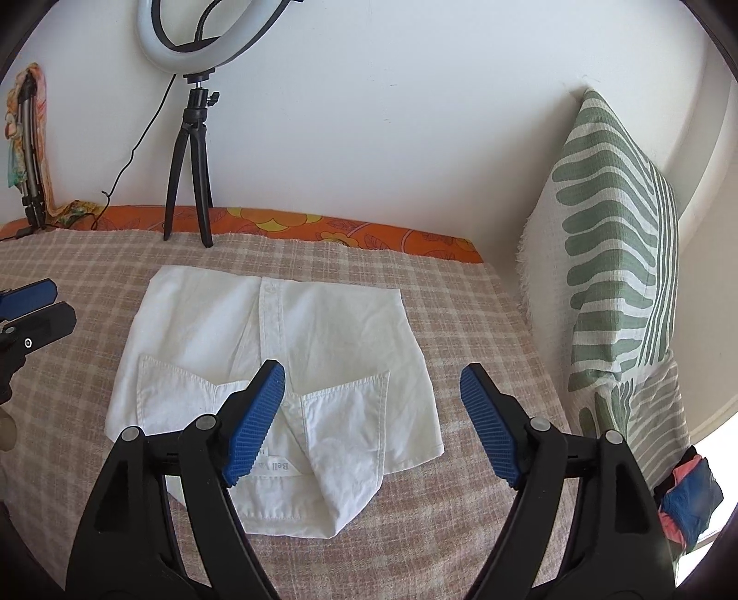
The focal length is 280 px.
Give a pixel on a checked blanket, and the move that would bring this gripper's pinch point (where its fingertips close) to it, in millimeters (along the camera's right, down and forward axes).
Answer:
[461,323], offset (121, 5, 235)

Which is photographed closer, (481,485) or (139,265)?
(481,485)

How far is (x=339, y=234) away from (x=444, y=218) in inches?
7.85

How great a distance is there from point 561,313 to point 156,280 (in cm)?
55.4

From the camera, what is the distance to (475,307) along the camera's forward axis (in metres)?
0.396

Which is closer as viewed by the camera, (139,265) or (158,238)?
(139,265)

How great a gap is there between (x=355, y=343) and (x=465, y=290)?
23.1 centimetres

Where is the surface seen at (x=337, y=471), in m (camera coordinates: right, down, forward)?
(-0.023, 0.130, 0.177)

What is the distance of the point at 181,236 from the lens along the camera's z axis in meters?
0.334

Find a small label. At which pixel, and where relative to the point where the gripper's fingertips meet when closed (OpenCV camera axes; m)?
(277, 465), offset (-0.069, 0.091, 0.044)

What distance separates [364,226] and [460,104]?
257mm

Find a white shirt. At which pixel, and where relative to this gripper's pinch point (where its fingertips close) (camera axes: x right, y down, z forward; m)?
(338, 339), offset (-0.030, 0.006, 0.128)

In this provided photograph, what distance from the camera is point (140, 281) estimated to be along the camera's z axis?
26.4 centimetres

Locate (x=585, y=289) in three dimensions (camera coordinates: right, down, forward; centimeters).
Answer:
(34.6, -0.5, 36.4)

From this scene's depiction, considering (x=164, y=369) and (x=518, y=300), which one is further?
(x=518, y=300)

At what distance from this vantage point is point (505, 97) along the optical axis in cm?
33.2

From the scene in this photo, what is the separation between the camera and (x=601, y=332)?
32.5cm

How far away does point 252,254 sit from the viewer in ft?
1.138

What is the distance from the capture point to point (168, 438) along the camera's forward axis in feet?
0.207

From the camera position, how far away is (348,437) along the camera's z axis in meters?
0.195
